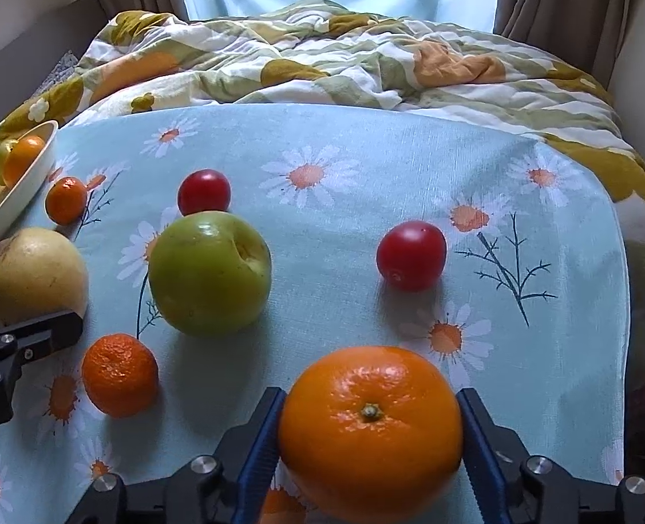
the depth at the surface at (x=614, y=355) (cm)? No need to be exact. -> About 9 centimetres.
How far is the surface at (x=409, y=93) away from the surface at (x=320, y=242) (cm)? No need to be exact. -> About 59 centimetres.
depth from camera for the surface at (x=320, y=242)
Answer in cm. No need to be exact. -> About 18 centimetres.
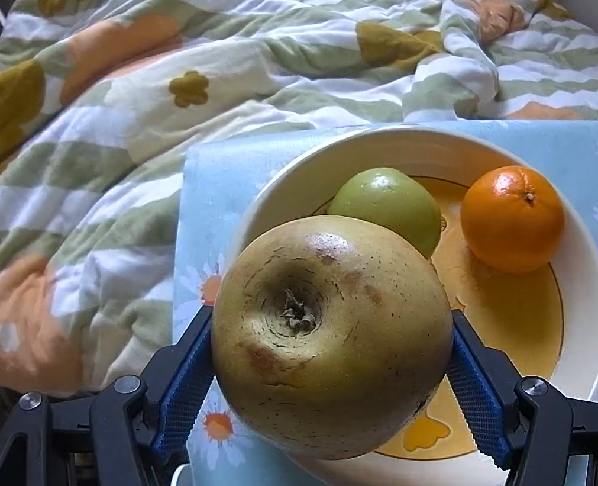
the depth at the surface at (x=495, y=479) (cm)? No need to be exact. -> About 11 centimetres.
How far is the surface at (x=285, y=61) away from the surface at (x=231, y=122) (cm)? No need to be exact. -> About 15 centimetres.
depth from camera for the surface at (x=103, y=248)
Answer in cm. No need to be exact. -> About 40 centimetres.
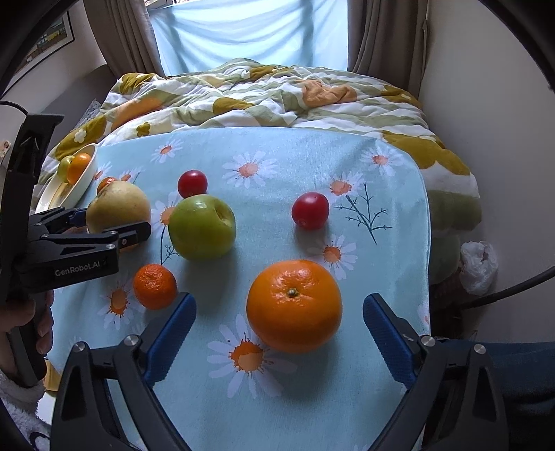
the depth at the surface at (x=223, y=332) (cm)? No need to be exact. -> About 14 centimetres.
How far is the surface at (x=273, y=136) away from the surface at (x=275, y=195) (cm)? No need to be exact. -> About 10 centimetres.
depth from camera for the surface at (x=202, y=145)
Answer in cm. No need to be exact. -> About 26 centimetres.
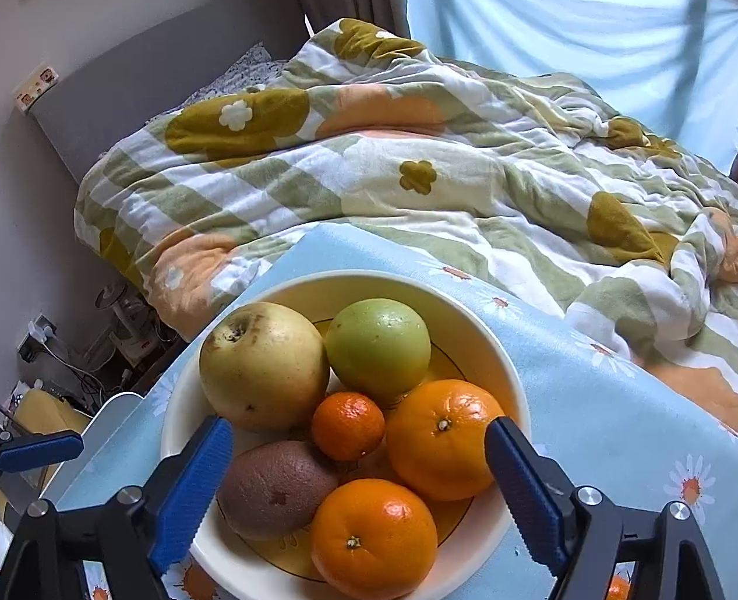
the depth at the surface at (x=343, y=431) (cm)? No need to be exact. -> About 16 centimetres.
How far is the surface at (x=622, y=136) away from the surface at (x=159, y=514) (cm)? No need to be exact. -> About 104 centimetres.
depth from camera for the surface at (x=48, y=307)
Answer in cm. No need to be exact. -> About 86 centimetres.
